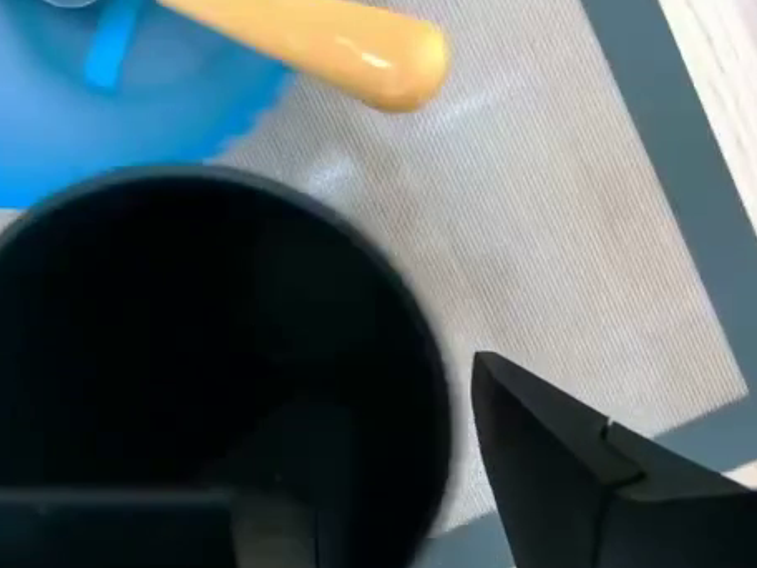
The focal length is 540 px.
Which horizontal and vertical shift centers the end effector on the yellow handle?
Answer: Left by 0.009 metres, then up by 0.062 metres.
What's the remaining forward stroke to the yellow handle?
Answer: Approx. 0.015 metres.
